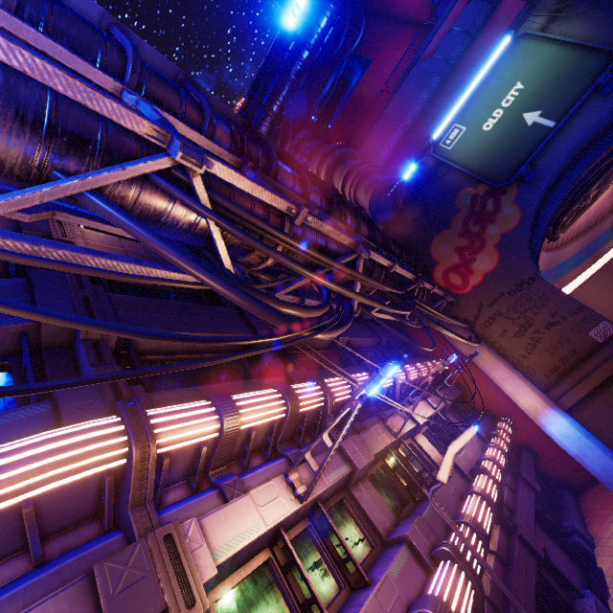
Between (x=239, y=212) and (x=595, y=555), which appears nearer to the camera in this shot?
(x=239, y=212)

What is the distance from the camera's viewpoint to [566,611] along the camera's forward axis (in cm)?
841

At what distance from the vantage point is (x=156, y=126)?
11.9 feet

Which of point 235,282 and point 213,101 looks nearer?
point 235,282

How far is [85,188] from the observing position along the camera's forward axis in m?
3.45

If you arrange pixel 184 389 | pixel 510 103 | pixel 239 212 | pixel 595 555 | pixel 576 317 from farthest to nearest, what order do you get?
pixel 510 103, pixel 576 317, pixel 595 555, pixel 184 389, pixel 239 212

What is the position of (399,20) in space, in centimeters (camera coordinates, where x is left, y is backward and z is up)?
(-1055, -3462, 3230)

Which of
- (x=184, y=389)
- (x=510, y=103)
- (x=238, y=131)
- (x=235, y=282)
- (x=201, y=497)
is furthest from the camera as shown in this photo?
(x=510, y=103)

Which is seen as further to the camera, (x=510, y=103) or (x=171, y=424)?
(x=510, y=103)

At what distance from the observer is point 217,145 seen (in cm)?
636

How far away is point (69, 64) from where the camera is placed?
4.39 meters

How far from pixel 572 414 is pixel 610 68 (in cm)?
1699

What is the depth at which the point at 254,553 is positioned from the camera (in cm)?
497

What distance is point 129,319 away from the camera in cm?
696

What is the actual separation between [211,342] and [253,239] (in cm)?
234

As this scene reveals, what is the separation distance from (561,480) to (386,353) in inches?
453

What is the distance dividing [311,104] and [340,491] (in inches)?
1827

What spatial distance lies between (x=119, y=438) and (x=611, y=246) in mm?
53999

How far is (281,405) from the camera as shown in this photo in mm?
6879

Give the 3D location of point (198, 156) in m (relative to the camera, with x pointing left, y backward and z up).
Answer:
(1.37, -3.89, 1.90)

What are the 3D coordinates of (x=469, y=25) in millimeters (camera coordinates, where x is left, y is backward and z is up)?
(-11347, -21297, 19533)

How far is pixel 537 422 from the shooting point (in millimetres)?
13242

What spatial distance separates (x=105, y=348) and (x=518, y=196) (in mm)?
20822
